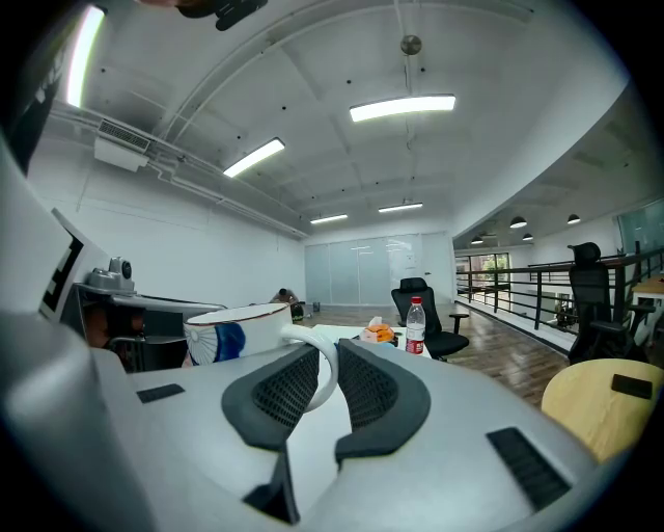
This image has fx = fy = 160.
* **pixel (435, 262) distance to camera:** 4535 millimeters
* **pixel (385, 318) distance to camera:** 3865 millimeters
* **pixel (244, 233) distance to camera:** 3974 millimeters
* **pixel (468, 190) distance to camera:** 2936 millimeters
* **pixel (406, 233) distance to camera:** 4969 millimeters
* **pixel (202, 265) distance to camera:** 2932 millimeters
